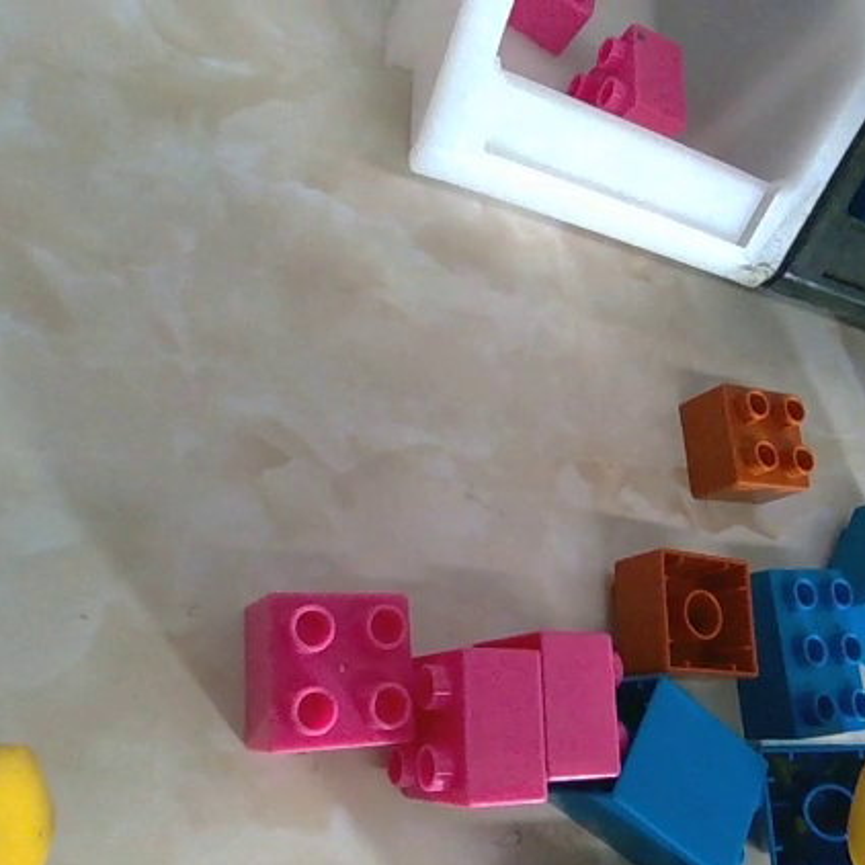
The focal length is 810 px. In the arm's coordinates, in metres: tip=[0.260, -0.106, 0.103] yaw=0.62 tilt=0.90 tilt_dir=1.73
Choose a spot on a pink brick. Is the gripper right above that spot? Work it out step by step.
Pink brick: pixel (326, 671)
Where the gripper would land: (239, 780)
Gap right in the picture: about 0.011 m
Gap up in the picture: about 0.022 m
Picture right, in the arm's axes = (cos(yaw), sin(yaw)) = (cos(0.62), sin(0.62)) = (0.814, 0.581)
Picture up, in the arm's axes = (-sin(yaw), cos(yaw)) = (-0.581, 0.814)
Move = gap right * picture right + gap up * picture up = 0.011 * (0.814, 0.581) + 0.022 * (-0.581, 0.814) = (-0.004, 0.024) m
Goal = tip + move = (0.260, -0.106) + (-0.004, 0.024) = (0.256, -0.082) m
Length of the move = sqrt((-0.004)^2 + 0.024^2) = 0.024 m
Lined up (within 0.02 m)? 0.024 >= 0.02, so no
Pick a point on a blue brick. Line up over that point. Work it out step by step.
Blue brick: pixel (683, 800)
Where the gripper would land: (239, 780)
Gap right in the picture: about 0.093 m
Gap up in the picture: about -0.005 m
Picture right, in the arm's axes = (cos(yaw), sin(yaw)) = (cos(0.62), sin(0.62)) = (0.814, 0.581)
Picture up, in the arm's axes = (-sin(yaw), cos(yaw)) = (-0.581, 0.814)
Move = gap right * picture right + gap up * picture up = 0.093 * (0.814, 0.581) + (-0.005) * (-0.581, 0.814) = (0.079, 0.050) m
Goal = tip + move = (0.260, -0.106) + (0.079, 0.050) = (0.339, -0.056) m
Length of the move = sqrt(0.079^2 + 0.050^2) = 0.093 m
Lined up already (within 0.02 m)? 0.093 >= 0.02, so no
